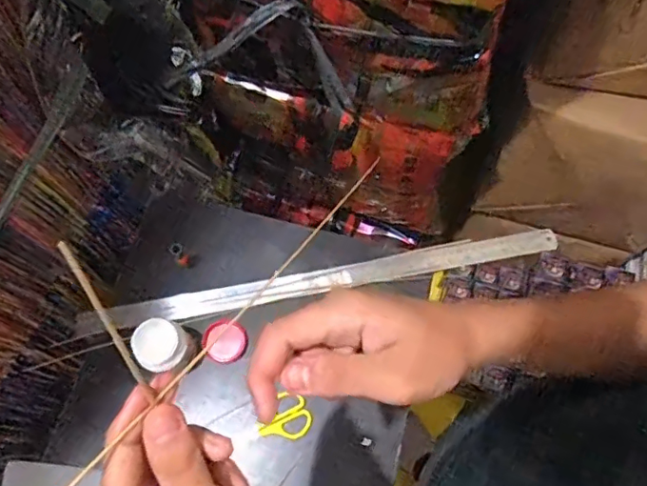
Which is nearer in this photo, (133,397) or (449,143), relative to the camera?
(133,397)

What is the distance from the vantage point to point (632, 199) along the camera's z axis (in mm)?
962

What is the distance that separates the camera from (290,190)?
1114 millimetres

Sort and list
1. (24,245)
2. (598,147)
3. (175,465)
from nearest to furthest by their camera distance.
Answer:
(175,465)
(24,245)
(598,147)

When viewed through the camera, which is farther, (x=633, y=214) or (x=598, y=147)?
(x=633, y=214)

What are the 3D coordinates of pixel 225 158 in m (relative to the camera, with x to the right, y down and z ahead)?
(-0.209, -0.180, 1.142)

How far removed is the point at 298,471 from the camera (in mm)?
618

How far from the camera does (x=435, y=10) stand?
0.526m

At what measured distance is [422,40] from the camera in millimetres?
573

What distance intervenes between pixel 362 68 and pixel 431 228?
49.2cm

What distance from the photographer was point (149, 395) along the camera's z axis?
10.17 inches

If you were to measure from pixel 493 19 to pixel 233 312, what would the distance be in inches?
17.68

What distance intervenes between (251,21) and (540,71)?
49.6 centimetres

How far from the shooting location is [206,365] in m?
0.654

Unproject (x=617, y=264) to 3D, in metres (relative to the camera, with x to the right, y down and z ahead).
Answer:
(0.639, 0.047, 1.163)

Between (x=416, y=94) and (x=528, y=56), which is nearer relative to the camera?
(x=416, y=94)

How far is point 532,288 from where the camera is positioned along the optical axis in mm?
1206

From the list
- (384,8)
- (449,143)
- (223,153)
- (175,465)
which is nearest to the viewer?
(175,465)

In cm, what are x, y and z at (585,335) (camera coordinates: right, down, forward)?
(17.2, 6.1, 35.0)

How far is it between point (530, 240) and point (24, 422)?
0.725m

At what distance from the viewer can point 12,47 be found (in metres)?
0.563

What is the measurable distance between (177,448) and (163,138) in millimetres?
674

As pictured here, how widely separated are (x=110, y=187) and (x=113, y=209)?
0.036 meters
